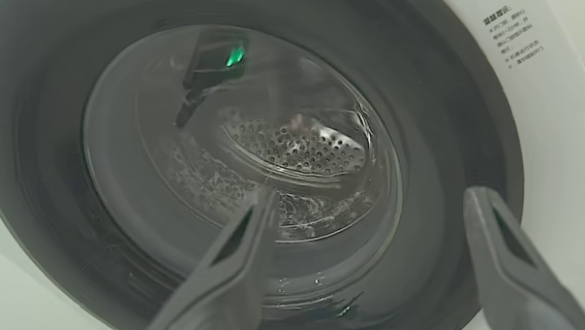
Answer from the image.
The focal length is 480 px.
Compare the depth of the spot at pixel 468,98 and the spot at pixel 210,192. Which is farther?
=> the spot at pixel 210,192
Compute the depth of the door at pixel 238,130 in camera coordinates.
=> 47.3 cm
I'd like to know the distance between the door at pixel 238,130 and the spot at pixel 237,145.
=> 1.7 cm
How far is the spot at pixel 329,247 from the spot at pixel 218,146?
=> 15.5 cm
